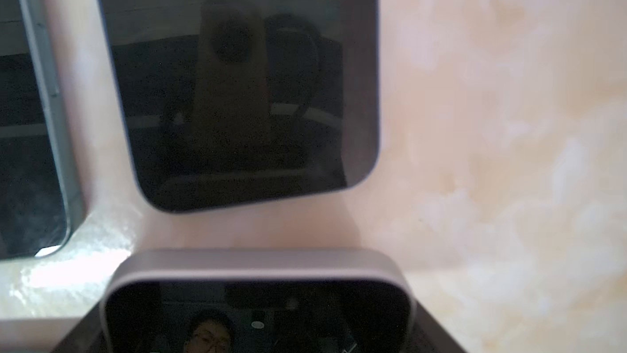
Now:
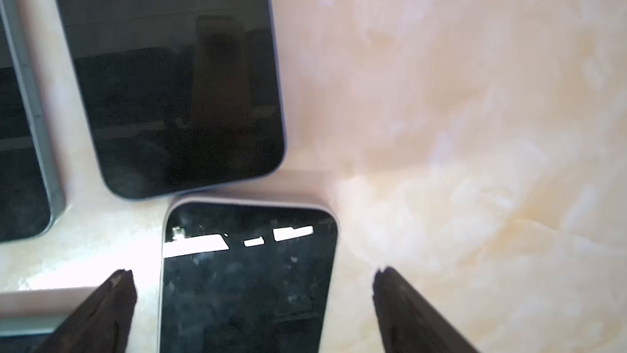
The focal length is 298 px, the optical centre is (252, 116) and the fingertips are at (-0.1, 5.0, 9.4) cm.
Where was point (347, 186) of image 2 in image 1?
[444, 204]
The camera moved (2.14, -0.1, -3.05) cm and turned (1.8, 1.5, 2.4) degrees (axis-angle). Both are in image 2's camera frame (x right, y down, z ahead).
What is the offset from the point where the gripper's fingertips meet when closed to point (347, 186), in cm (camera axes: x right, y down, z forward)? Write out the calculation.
Match in image 1: (444, 204)
Lens distortion: small
Corrected for the turn = (444, 204) rotated by (-1.8, -1.5, -2.4) degrees = (439, 205)
Disparity in x = 439 - 347 = 92 px
Pixels from centre = 439 - 252 = 187 px
Depth = (focal length × move right - pixels from centre × move ahead) / disparity = (298 × 2.14 - 187 × (-3.05)) / 92 = (637.72 - (-570.35)) / 92 = 1208.07 / 92 = 13.1 cm
Right of the camera ≈ 4.2 cm
Down from the camera ≈ 2.9 cm
Offset = (right, down, depth) - fingertips = (4.2, 2.9, 13.1) - (-0.1, 5.0, 9.4) = (4.3, -2.1, 3.7) cm
Between the fingers? no
